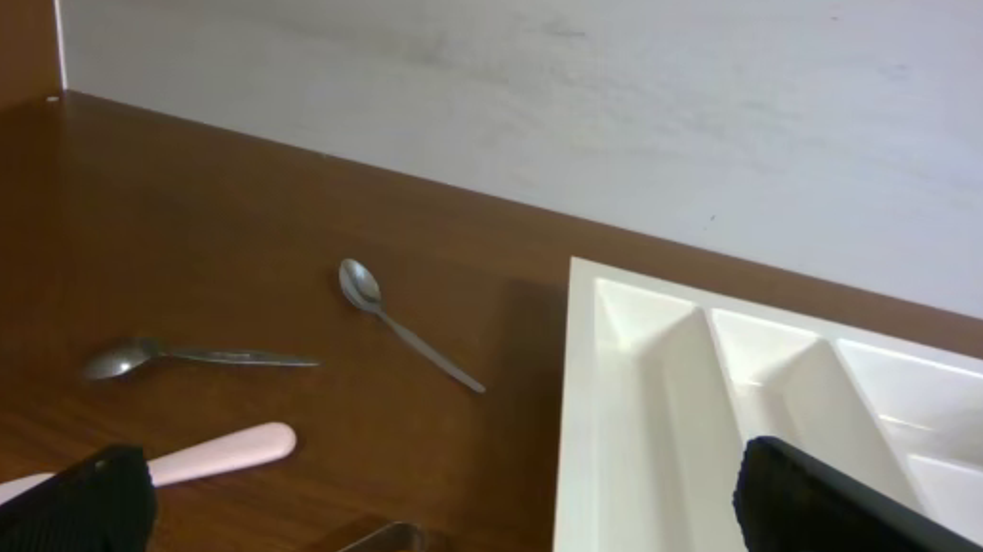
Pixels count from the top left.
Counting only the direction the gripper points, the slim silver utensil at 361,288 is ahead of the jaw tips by 0.313 m.
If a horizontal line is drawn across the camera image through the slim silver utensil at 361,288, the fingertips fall below it.
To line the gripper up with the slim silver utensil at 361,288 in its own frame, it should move 0.063 m to the left and 0.142 m down.
